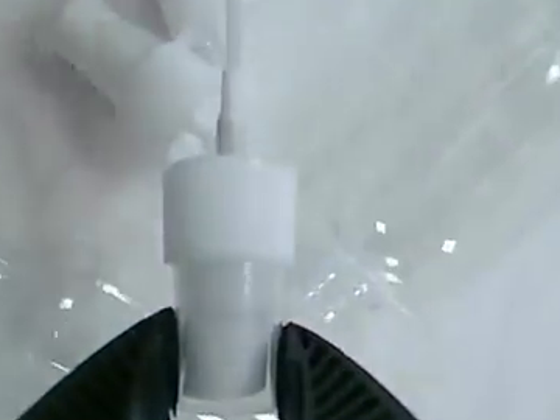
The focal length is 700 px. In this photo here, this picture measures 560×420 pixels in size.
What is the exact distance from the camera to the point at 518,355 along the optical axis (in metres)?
0.205

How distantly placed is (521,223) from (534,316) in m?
0.028

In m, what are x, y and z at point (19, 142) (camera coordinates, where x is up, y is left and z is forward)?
(0.017, 0.067, 0.180)

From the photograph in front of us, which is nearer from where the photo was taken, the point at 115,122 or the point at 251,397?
the point at 251,397

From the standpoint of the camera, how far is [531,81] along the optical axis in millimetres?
204

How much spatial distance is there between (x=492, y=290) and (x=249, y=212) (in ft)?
0.320

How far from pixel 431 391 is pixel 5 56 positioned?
0.482ft

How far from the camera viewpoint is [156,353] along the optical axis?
0.125 meters

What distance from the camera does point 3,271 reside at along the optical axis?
0.180m

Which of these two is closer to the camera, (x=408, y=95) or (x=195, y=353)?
(x=195, y=353)

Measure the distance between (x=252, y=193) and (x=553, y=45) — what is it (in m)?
0.114

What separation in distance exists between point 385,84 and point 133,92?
0.227ft

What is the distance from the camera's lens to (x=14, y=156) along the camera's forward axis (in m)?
0.180

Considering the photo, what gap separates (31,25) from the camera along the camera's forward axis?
180mm

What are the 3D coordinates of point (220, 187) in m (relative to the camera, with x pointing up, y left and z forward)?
(0.004, 0.012, 0.136)

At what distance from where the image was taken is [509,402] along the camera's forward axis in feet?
0.673

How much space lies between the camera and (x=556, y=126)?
20.6 centimetres

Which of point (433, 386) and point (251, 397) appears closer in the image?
point (251, 397)

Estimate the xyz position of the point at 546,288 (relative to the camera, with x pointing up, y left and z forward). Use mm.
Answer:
(-23, -78, 207)

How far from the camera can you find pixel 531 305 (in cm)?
20.6

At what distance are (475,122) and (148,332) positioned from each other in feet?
0.384
